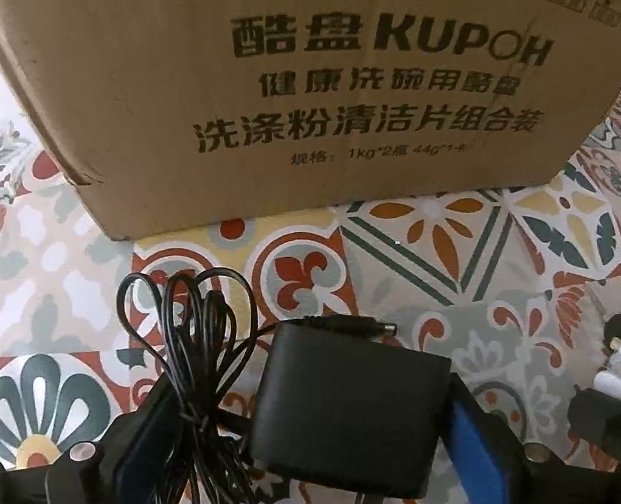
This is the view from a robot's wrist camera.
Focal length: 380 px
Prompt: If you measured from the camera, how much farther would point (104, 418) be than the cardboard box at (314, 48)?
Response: approximately 0.025 metres

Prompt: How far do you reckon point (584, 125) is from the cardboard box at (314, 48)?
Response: approximately 0.135 metres

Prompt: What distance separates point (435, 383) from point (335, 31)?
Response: approximately 0.101 metres

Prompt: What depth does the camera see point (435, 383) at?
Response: approximately 0.096 metres

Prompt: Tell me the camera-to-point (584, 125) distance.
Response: approximately 0.135 metres

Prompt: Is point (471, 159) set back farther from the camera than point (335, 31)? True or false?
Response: true

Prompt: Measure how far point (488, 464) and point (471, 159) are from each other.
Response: approximately 0.125 metres

